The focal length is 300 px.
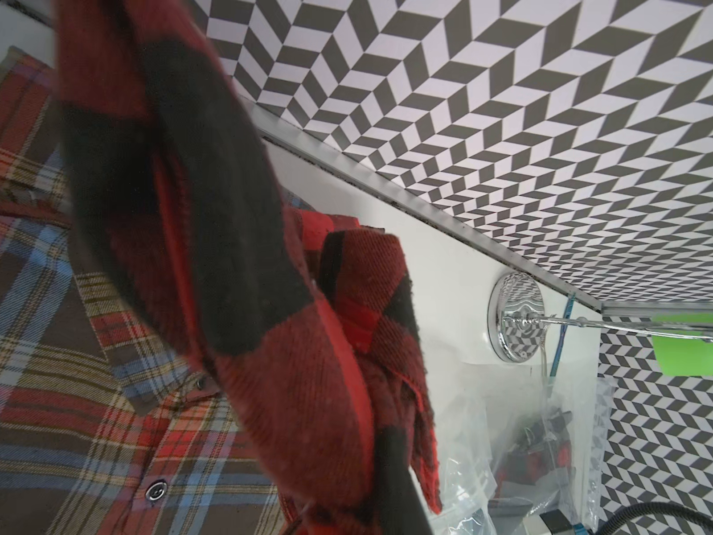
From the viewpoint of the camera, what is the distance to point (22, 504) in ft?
0.53

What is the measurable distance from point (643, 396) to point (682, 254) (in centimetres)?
43.0

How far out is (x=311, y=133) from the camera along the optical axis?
32.3 cm

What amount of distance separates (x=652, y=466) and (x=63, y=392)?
103.9 centimetres

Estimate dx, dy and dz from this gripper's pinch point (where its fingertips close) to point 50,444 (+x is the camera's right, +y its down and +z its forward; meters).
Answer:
(-0.183, 0.050, 0.076)

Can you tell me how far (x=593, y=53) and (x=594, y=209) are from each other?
235 millimetres

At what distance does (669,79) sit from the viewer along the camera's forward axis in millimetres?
214

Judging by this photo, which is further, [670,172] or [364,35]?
[670,172]

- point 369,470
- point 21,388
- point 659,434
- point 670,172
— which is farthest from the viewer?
point 659,434

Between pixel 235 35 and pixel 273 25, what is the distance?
0.03 meters

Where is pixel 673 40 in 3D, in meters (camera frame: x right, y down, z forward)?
(0.186, -0.126, 0.191)

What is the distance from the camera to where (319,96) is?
0.27 m

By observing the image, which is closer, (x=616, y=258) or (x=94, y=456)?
(x=94, y=456)

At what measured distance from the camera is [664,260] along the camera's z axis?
1.600 feet

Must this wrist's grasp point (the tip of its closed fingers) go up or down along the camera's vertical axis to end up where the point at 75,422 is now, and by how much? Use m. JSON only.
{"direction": "down", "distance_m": 0.041}

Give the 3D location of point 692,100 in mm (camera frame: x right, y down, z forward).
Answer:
(236, -110, 227)

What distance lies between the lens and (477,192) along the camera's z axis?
15.24 inches

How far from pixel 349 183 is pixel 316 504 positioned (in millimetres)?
337

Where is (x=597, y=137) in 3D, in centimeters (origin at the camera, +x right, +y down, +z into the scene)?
(20.6, -10.5, 27.2)

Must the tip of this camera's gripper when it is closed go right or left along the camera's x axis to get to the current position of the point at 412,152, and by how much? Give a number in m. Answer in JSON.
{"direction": "right", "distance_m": 0.066}

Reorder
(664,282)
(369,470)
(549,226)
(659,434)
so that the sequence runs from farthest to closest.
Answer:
(659,434), (664,282), (549,226), (369,470)

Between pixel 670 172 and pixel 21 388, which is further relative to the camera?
pixel 670 172

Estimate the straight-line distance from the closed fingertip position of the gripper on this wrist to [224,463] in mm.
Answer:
191

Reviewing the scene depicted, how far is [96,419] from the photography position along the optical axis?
18.3 cm

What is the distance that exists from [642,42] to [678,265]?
459 mm

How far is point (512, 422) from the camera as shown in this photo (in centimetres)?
53.9

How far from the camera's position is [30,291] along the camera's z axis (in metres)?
0.17
